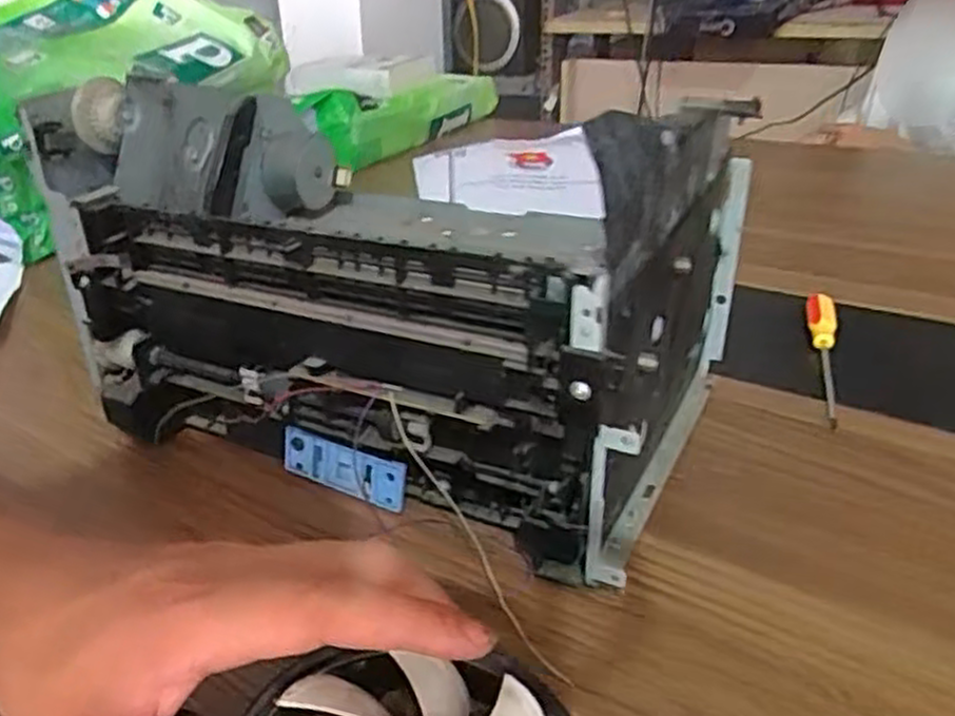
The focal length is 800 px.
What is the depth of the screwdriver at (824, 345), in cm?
48.8
